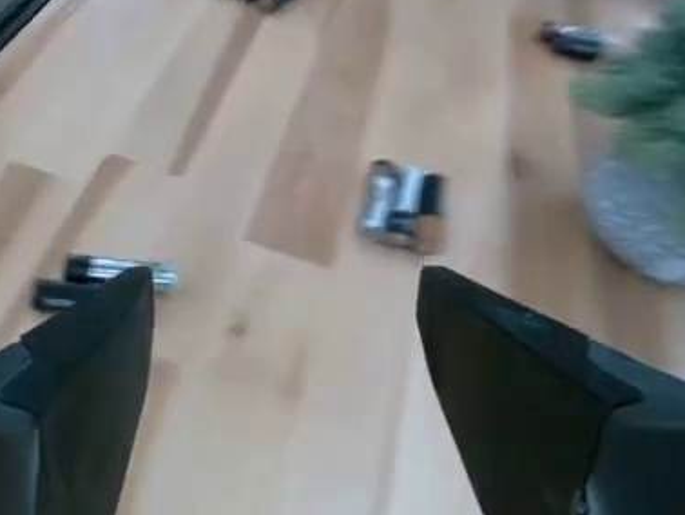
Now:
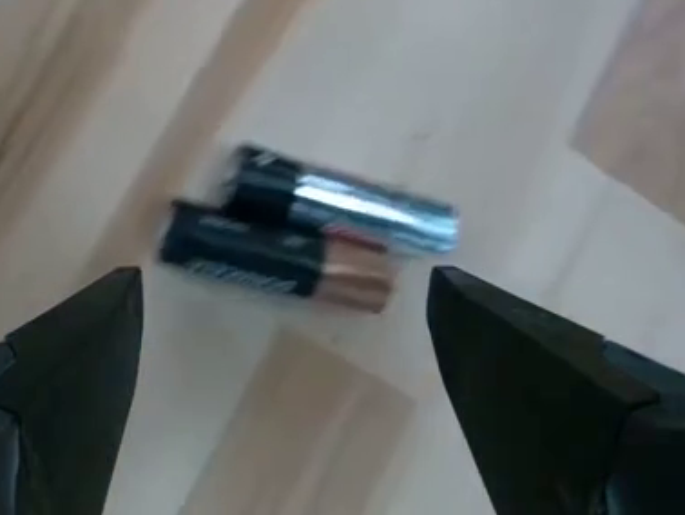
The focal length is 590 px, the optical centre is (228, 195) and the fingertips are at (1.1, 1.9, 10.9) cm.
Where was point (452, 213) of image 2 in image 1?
[171, 266]
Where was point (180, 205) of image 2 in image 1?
[42, 281]
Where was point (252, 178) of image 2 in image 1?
[73, 260]
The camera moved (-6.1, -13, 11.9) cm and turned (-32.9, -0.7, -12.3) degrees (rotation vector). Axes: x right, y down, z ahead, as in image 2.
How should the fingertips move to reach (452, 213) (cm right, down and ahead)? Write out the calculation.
In image 1: (171, 266)
Lens distortion: small
Corrected for the turn = (171, 266) rotated by (32.9, 0.7, 12.3) degrees = (197, -106)
Shift in y = -106 − 213 = -319 px
Pixels from centre = -106 − 195 = -301 px
Depth = (focal length × move down − pixels from centre × move ahead) ÷ shift = (590 × (-13) − (-301) × 11.9) ÷ (-319) = (-7670 − (-3581.9)) ÷ (-319) = -4088.1 ÷ (-319) = 12.8 cm
Right of the camera = (x − centre x) × depth ÷ focal length = (452 − 228) × 12.8 ÷ 590 = 4.9 cm
Down from the camera = (y − centre y) × depth ÷ focal length = (213 − 195) × 12.8 ÷ 590 = 0.4 cm
From the fingertips = (right, down, depth) − fingertips = (4.9, 0.4, 12.8) − (1.1, 1.9, 10.9) = (3.8, -1.5, 1.9) cm
Between the fingers? no
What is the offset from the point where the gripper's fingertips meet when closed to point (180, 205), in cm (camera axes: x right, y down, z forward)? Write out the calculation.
In image 1: (42, 281)
Lens distortion: small
Corrected for the turn = (42, 281) rotated by (32.9, 0.7, 12.3) degrees = (54, -120)
Shift in y = -120 − 205 = -325 px
Pixels from centre = -120 − 195 = -315 px
Depth = (focal length × move down − pixels from centre × move ahead) ÷ shift = (590 × (-13) − (-315) × 11.9) ÷ (-325) = (-7670 − (-3748.5)) ÷ (-325) = -3921.5 ÷ (-325) = 12.1 cm
Right of the camera = (x − centre x) × depth ÷ focal length = (180 − 228) × 12.1 ÷ 590 = -1.0 cm
Down from the camera = (y − centre y) × depth ÷ focal length = (205 − 195) × 12.1 ÷ 590 = 0.2 cm
From the fingertips = (right, down, depth) − fingertips = (-1.0, 0.2, 12.1) − (1.1, 1.9, 10.9) = (-2.1, -1.7, 1.2) cm
Between the fingers? no
